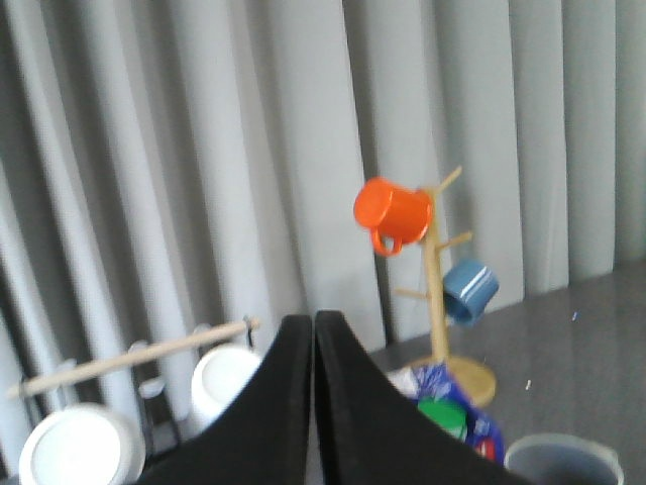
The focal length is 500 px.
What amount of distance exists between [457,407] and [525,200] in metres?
0.683

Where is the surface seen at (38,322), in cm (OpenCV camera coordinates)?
(-33.3, 11.8, 59.0)

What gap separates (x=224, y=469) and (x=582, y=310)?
94.9cm

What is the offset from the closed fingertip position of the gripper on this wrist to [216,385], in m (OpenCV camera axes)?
(-0.101, 0.122, 0.359)

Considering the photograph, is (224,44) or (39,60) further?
(224,44)

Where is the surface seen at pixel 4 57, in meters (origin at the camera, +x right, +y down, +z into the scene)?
(-0.345, -0.179, 0.544)

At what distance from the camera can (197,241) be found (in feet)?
2.282

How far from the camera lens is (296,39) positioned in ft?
2.192

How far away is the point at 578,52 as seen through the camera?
90.6 centimetres

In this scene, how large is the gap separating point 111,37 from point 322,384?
1.905 feet

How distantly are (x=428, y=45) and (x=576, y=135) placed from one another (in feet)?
1.328

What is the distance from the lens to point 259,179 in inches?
27.29

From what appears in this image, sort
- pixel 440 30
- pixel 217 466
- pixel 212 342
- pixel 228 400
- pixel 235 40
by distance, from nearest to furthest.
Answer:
1. pixel 217 466
2. pixel 228 400
3. pixel 212 342
4. pixel 235 40
5. pixel 440 30

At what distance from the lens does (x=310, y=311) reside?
795mm

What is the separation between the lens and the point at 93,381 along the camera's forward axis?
62.8 centimetres

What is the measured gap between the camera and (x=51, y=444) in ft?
1.360

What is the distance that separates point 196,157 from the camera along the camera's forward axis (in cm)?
65.9

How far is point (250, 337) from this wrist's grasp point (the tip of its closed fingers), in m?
0.443

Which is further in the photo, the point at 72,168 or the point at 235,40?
the point at 235,40

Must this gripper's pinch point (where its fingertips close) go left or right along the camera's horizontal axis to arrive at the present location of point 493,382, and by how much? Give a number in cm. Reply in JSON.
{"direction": "right", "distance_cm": 23.0}

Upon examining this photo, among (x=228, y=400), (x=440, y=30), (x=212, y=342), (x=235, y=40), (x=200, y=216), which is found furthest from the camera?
(x=440, y=30)

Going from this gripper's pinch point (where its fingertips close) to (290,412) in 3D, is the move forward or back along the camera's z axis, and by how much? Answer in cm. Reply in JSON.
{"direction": "back", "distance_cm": 4.1}

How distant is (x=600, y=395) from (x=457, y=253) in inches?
12.51

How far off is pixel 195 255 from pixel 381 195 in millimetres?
286

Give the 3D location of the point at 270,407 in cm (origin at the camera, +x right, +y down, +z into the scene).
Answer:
(-0.8, 2.8, 7.7)

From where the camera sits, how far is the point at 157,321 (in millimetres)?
660
